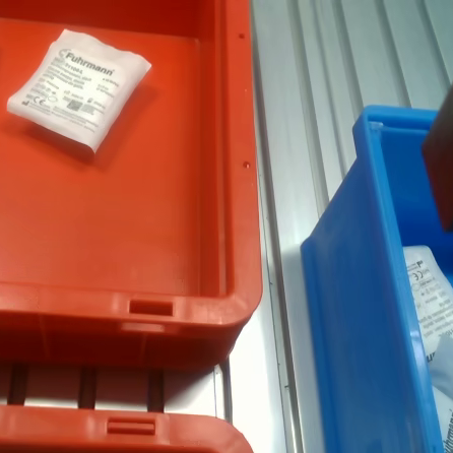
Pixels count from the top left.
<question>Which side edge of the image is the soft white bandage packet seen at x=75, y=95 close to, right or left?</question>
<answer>Left.</answer>
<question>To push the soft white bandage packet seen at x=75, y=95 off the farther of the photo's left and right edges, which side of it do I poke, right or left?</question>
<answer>Left.</answer>
